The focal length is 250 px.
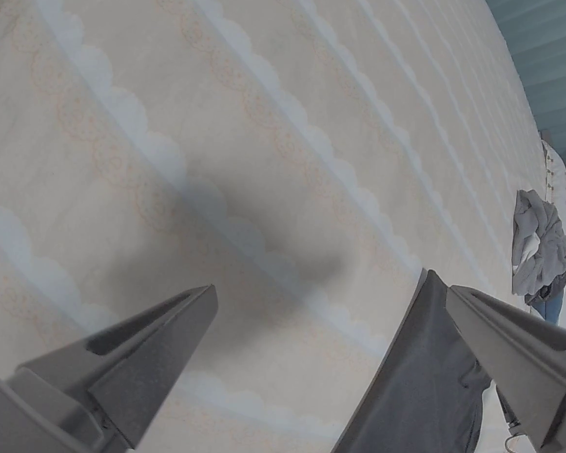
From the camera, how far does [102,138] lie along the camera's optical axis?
0.099 metres

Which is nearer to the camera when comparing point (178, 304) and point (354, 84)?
point (178, 304)

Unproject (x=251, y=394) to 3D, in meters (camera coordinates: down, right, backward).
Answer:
(0.098, -0.021, -0.140)

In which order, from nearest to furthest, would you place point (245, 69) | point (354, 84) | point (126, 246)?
point (126, 246)
point (245, 69)
point (354, 84)

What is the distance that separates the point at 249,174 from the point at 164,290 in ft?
0.237

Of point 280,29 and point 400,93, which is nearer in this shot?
point 280,29

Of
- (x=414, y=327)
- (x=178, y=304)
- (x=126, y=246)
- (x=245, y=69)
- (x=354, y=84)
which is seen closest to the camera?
(x=178, y=304)

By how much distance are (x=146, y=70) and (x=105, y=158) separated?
4.8cm

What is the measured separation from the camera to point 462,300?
0.077 meters

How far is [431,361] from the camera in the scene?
21.6 centimetres

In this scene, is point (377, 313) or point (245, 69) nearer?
point (245, 69)

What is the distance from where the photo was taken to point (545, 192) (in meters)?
0.711

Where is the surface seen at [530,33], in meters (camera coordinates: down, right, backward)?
(-0.904, 1.213, -0.630)

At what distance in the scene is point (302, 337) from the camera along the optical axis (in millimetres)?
156

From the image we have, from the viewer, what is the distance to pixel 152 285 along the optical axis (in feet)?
0.375

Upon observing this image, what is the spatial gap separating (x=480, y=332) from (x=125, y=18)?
20.6cm

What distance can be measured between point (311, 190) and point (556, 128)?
5.970 ft

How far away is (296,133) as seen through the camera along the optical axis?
150mm

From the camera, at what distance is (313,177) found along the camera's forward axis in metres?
0.157

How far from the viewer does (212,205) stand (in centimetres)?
12.8

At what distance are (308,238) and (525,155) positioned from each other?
0.818 meters

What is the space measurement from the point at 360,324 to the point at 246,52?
20.1 cm

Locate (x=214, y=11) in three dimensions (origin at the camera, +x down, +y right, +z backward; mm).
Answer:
(-123, -47, -116)
